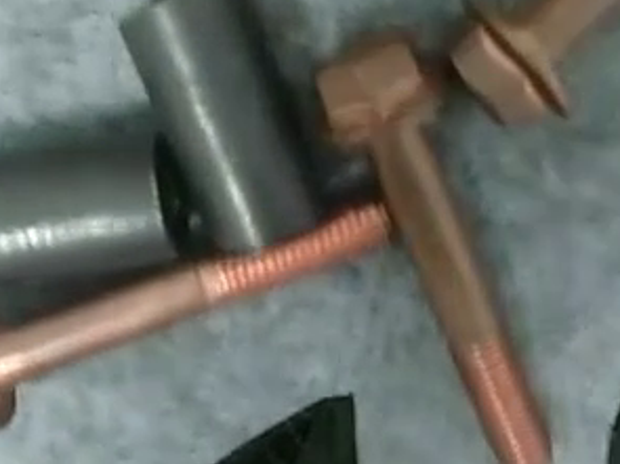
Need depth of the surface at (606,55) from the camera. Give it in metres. 0.139 m
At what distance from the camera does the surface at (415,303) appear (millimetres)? 153 mm
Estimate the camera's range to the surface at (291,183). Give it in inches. 5.2 in
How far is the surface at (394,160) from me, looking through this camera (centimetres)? 13.3 cm
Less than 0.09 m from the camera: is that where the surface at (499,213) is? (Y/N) N
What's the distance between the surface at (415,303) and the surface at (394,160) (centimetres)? 3.0 cm
